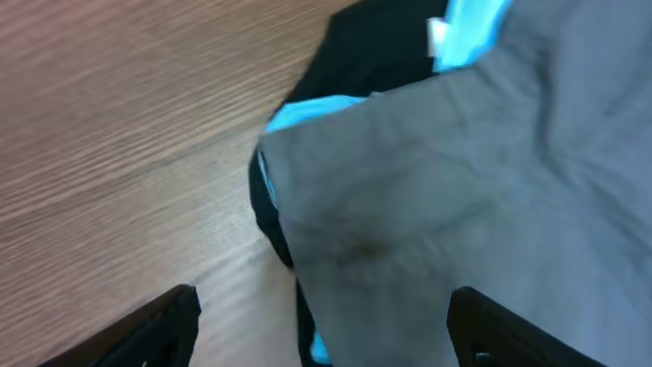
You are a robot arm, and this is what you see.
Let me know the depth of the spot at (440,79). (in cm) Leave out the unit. 24.3
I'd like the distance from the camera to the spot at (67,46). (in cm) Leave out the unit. 25.0
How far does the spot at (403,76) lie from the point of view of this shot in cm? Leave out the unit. 25.3
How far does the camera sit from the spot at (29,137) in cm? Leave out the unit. 24.2
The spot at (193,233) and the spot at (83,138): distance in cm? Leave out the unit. 11.0
